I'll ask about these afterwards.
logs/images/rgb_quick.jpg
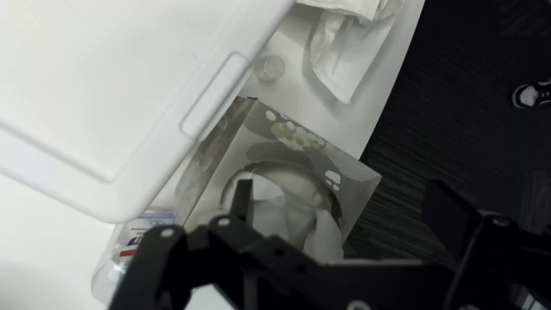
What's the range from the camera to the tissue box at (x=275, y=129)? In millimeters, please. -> It's about 201 millimetres away.
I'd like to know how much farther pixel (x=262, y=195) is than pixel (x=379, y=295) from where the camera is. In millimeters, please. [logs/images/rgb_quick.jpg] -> 120 millimetres more distance.
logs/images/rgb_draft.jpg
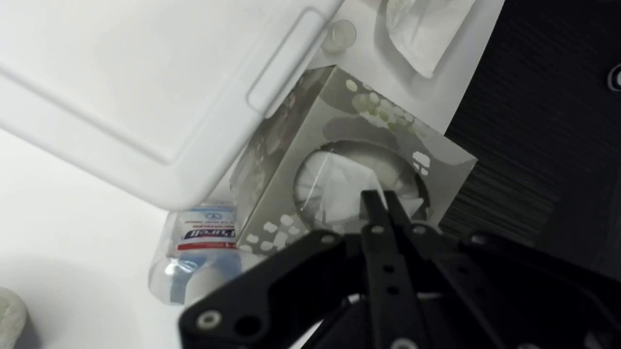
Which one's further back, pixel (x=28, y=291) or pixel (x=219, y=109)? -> Pixel (x=28, y=291) is more distant.
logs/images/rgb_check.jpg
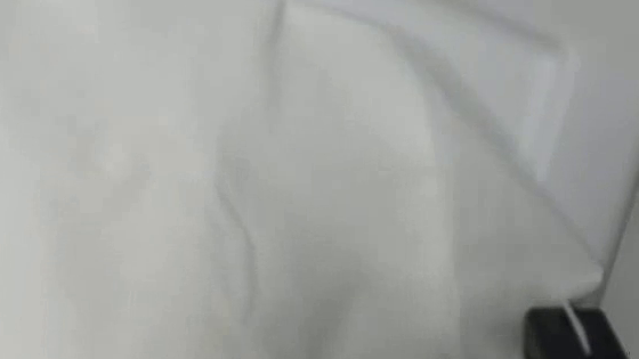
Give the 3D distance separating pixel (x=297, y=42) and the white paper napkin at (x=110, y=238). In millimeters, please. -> ~53 millimetres
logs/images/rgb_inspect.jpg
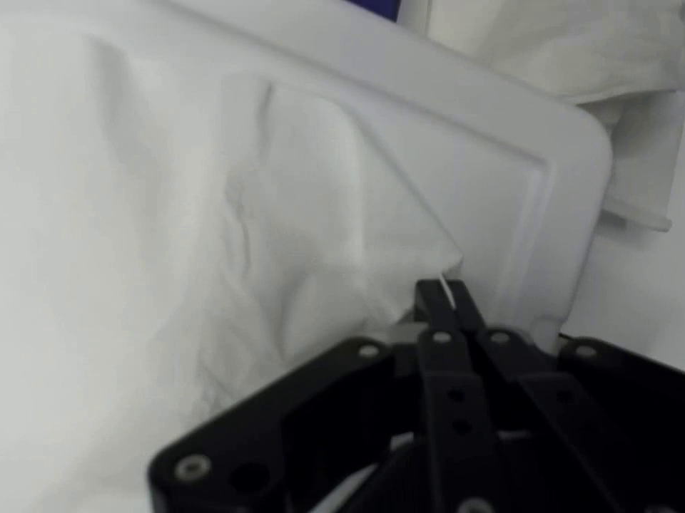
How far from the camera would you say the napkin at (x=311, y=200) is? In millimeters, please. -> Roughly 165 millimetres.
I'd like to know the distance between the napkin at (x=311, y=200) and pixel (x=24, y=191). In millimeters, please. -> Close to 85 millimetres.
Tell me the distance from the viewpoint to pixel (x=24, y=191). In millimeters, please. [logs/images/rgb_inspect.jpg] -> 157 millimetres.
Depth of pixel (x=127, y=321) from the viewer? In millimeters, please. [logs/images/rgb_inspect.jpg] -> It's roughly 159 millimetres from the lens.
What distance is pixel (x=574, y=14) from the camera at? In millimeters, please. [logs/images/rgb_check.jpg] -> Its depth is about 171 millimetres.
